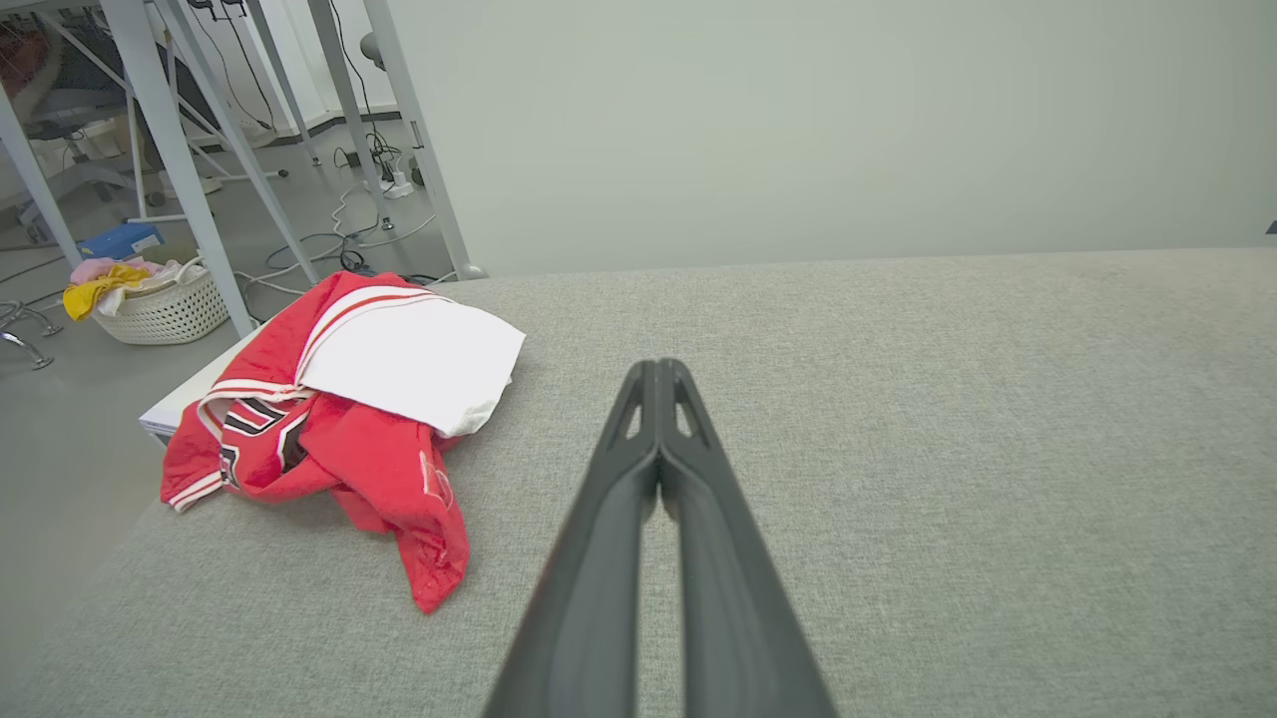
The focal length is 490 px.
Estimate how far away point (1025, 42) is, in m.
0.51
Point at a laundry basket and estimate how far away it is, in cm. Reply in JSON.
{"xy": [171, 315], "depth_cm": 104.3}
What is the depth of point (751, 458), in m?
0.27
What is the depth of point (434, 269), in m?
1.30
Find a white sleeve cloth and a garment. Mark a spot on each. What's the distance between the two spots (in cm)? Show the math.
White sleeve cloth: at (419, 357), depth ≈ 28.4 cm
Garment: at (276, 442), depth ≈ 24.9 cm
Difference across the image ≈ 7.5 cm
Depth difference = 28.4 − 24.9 = 3.5 cm
Total distance = √(difference across the image² + depth difference²) = √(7.5² + 3.5²) = 8.3 cm
